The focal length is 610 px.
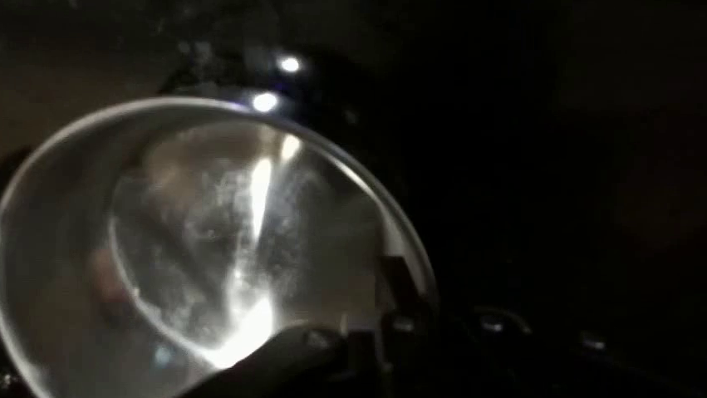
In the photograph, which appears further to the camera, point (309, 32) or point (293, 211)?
point (293, 211)

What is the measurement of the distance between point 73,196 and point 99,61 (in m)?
0.040

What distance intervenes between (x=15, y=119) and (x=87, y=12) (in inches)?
1.65

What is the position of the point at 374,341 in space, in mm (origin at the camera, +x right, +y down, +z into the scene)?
(4, 29, 125)

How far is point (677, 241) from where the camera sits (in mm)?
174

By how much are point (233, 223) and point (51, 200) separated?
5.3 centimetres

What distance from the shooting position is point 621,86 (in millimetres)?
159

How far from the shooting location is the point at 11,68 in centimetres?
17.1

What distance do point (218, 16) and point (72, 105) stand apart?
53 mm

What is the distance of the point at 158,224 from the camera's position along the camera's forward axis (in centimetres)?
18.7

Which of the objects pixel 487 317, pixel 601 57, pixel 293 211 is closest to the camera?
pixel 487 317

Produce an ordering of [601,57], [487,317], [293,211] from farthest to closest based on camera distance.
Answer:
[293,211] > [601,57] > [487,317]

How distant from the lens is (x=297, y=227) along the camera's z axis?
183 millimetres

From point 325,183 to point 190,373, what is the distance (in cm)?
8.2

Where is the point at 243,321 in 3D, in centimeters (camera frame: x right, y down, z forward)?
(-3.6, 4.0, 19.8)

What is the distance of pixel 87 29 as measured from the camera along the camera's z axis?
16.5cm

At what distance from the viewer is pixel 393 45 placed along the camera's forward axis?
160mm

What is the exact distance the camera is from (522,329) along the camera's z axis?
0.130 metres

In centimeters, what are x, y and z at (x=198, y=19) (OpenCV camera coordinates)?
(-4.1, -4.8, 16.1)

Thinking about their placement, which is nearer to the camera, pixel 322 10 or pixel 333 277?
pixel 322 10

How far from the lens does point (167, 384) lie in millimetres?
195

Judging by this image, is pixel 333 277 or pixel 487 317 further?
pixel 333 277

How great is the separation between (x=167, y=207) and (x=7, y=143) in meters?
0.053
